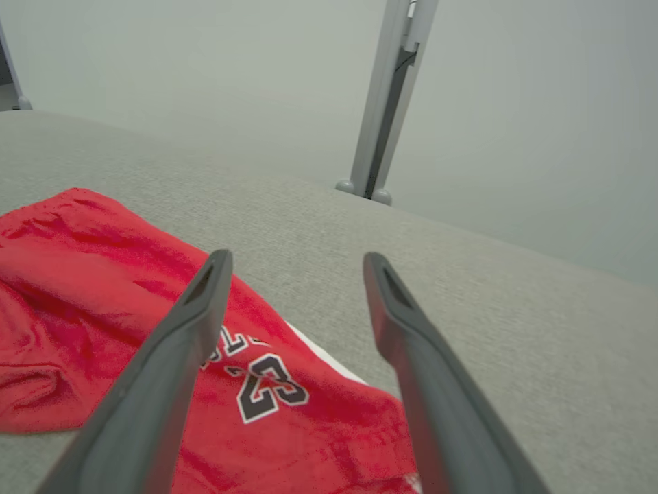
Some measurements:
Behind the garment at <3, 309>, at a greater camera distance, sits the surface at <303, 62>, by 43.4 cm.
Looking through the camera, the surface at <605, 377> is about 22.6 cm away.
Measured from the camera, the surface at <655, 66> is 45.8 cm away.
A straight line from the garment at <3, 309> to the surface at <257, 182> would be 25.5 cm long.
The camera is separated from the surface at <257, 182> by 37.6 cm.
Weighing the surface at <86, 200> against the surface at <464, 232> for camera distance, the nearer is the surface at <86, 200>.
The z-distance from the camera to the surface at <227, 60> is 64.1 cm.
